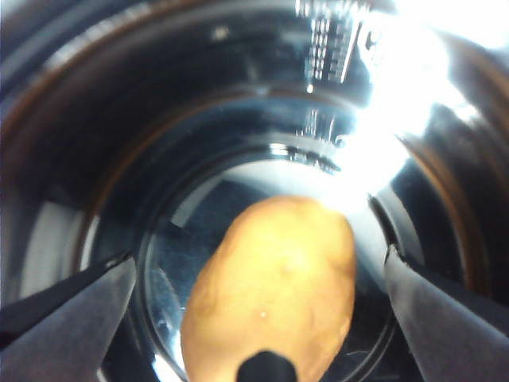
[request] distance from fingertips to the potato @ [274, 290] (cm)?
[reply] roughly 1.7cm
